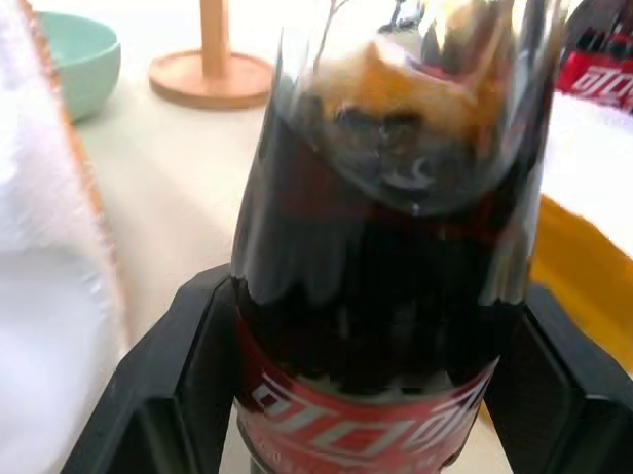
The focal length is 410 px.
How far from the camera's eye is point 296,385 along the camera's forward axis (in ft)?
0.20

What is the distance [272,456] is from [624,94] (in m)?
0.23

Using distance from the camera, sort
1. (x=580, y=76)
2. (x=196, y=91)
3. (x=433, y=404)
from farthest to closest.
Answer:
(x=196, y=91)
(x=580, y=76)
(x=433, y=404)

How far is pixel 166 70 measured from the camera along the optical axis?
1.219 ft

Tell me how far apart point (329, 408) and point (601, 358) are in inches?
1.67

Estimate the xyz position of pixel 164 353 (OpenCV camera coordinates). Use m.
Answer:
(-0.023, 0.018, 0.062)

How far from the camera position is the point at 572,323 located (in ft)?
0.22

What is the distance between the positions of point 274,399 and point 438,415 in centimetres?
2.6

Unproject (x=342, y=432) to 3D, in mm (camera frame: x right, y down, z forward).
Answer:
(4, 31, 63)

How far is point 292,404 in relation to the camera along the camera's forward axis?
6.4 cm

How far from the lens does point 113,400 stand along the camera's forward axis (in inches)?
2.26

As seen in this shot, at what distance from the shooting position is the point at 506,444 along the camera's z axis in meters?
0.07

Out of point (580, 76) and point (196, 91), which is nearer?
point (580, 76)

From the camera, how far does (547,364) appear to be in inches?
2.45

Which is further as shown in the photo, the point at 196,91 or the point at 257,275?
the point at 196,91

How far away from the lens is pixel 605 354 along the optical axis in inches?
2.45

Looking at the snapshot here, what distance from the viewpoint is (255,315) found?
64 mm

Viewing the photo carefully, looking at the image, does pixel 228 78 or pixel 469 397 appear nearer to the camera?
pixel 469 397

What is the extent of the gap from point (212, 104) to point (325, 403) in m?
0.33

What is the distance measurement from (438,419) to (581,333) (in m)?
0.03

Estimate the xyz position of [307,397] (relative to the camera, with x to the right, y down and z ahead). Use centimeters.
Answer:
(-0.1, 2.5, 6.2)

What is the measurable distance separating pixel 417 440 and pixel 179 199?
0.21 m

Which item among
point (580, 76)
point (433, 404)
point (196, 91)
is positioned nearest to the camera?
point (433, 404)
